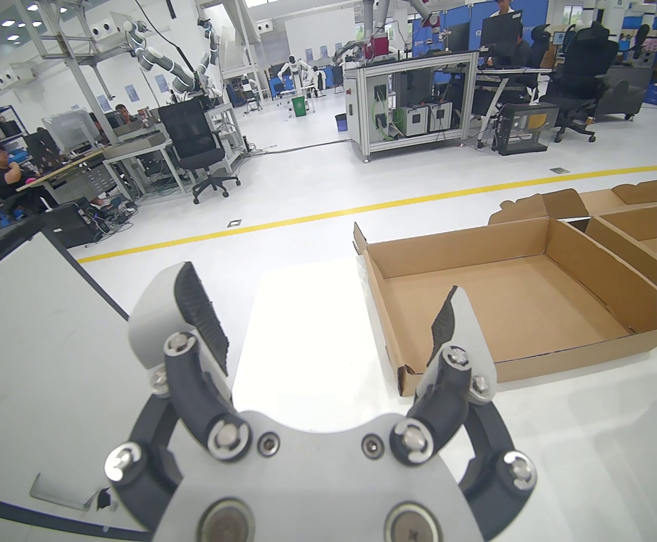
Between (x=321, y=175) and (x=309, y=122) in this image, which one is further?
(x=309, y=122)

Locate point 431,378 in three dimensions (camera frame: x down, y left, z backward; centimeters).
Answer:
(3.4, -3.6, -7.8)

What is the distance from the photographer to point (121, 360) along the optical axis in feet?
1.692

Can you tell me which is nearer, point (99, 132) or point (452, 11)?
point (452, 11)

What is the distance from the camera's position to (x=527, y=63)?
249.5cm

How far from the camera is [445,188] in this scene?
2164 mm

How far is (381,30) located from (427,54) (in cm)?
58.7

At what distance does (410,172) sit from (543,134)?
1.491 m

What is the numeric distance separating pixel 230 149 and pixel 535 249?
4.171 metres

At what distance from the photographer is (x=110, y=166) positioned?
3107mm

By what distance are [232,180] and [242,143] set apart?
129.9cm

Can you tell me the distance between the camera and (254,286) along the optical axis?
62.87 inches

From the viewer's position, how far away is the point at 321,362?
33.8 centimetres

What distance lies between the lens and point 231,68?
5.386 meters

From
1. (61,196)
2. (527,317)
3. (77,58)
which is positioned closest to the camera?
(527,317)

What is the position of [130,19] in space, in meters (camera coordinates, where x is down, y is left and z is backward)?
(-2.992, 2.246, -2.538)

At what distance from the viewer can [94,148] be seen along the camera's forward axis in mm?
3113

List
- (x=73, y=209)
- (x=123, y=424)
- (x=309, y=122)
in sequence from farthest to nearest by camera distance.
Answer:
(x=309, y=122), (x=73, y=209), (x=123, y=424)

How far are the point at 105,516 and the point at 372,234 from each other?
1.783 metres

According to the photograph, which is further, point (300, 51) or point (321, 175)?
point (300, 51)

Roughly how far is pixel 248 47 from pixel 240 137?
2.586 meters

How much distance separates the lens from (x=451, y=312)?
101 millimetres

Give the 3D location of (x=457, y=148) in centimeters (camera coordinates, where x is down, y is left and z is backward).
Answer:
(-147.1, -160.6, -280.3)
